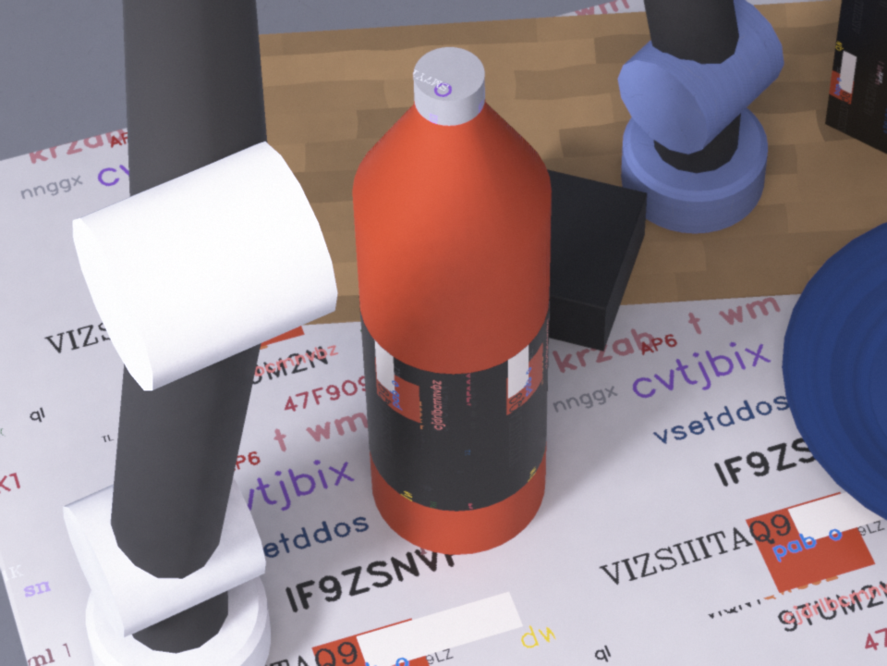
(1) From the camera's point of view, is point column 459, row 266 or point column 7, row 628 farther away?
Solution: Point column 7, row 628
(2) In terms of depth, which comes first from the camera: the bottle at column 455, row 314 or point column 298, row 279?
Solution: Point column 298, row 279
(3) Distance from point column 211, row 573 to the bottle at column 455, row 314?
Solution: Roughly 0.17 m
(4) Distance of point column 716, row 536 from the lens?
Solution: Roughly 1.49 m
(5) What distance separates point column 298, row 279 from point column 716, row 536?
Solution: Roughly 0.50 m
(6) Distance, point column 7, row 628 to point column 860, row 407?
Solution: Roughly 1.04 m
